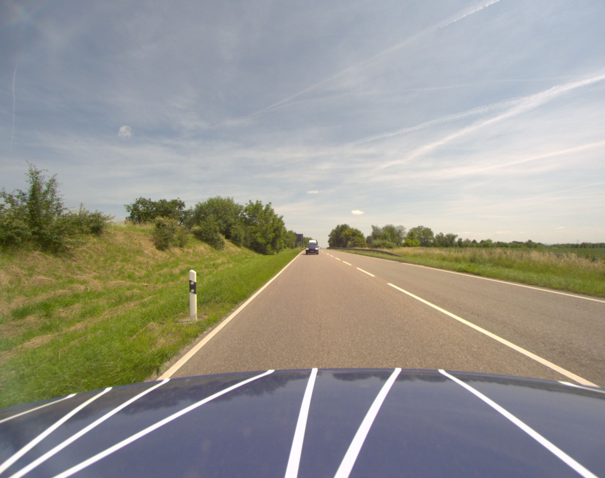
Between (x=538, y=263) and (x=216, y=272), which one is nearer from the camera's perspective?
(x=538, y=263)

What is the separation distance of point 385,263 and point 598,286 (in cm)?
1170

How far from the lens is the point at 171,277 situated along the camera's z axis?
11684 mm

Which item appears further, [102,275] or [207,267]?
[207,267]

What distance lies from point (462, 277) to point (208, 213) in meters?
32.6

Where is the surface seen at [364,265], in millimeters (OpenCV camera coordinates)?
(4352, 1865, 17035)

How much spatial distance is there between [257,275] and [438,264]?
10866mm

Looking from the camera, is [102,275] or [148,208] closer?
[102,275]

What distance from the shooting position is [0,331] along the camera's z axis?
518cm

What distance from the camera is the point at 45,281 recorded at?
7351mm

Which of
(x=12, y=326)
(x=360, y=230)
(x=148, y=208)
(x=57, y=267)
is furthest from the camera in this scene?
(x=360, y=230)

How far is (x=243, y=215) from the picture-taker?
118 ft

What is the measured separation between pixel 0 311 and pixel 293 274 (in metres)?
9.87

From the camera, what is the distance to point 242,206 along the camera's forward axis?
36359 mm

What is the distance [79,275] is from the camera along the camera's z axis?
842cm

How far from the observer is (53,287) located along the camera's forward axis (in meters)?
7.25

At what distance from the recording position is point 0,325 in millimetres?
5251

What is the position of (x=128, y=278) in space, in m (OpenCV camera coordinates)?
(-6.53, 1.50, 9.64)

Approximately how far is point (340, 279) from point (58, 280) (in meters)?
9.35

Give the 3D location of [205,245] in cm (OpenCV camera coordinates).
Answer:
(-790, 56, 2064)

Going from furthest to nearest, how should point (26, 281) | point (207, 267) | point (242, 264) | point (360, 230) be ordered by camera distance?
1. point (360, 230)
2. point (242, 264)
3. point (207, 267)
4. point (26, 281)

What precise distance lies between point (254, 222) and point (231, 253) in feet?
51.0

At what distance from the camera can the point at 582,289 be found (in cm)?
626
